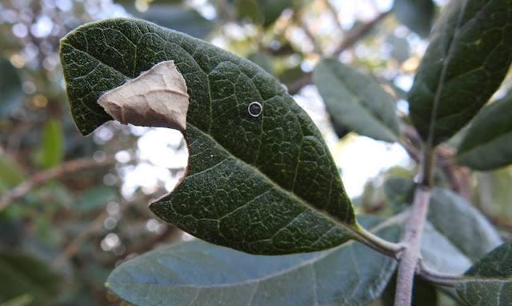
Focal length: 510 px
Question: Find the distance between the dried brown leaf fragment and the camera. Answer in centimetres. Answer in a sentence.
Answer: That's 7.7 cm.

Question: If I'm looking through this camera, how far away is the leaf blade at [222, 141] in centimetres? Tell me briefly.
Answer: Estimated at 7.7 cm.

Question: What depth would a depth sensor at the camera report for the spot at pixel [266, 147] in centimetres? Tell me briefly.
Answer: 7.9 cm from the camera.

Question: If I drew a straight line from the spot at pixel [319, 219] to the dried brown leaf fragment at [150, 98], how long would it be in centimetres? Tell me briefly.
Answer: ~3.3 cm

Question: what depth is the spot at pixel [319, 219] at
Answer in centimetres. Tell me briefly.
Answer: Approximately 8.4 cm.

